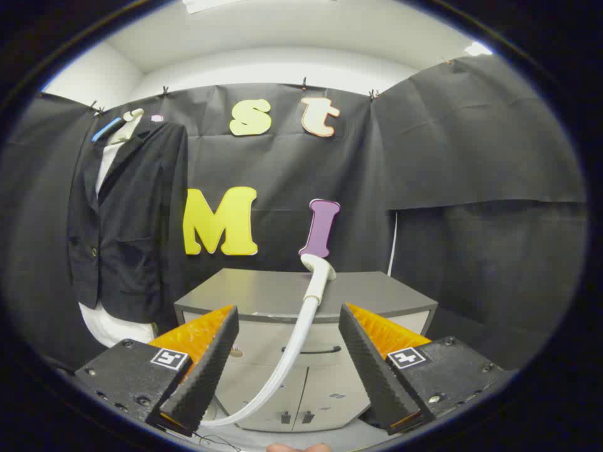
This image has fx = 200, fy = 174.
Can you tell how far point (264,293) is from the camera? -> Somewhere near 16.8 inches.
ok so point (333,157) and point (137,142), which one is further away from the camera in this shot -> Point (333,157), by depth.
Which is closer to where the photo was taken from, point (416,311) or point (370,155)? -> Going with point (416,311).
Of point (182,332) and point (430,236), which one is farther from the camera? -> Point (430,236) is further.
